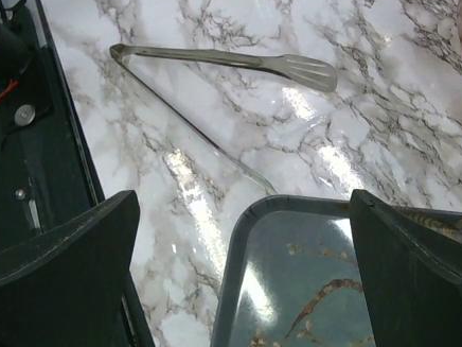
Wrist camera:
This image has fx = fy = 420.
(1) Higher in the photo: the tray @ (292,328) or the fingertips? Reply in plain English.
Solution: The fingertips are higher in the photo.
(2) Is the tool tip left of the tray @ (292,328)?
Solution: Yes
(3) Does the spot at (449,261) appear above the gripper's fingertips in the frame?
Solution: No.
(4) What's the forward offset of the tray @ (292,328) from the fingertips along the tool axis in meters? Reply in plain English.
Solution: Along where the gripper points, the separation between its tips and the tray @ (292,328) is 0.026 m.
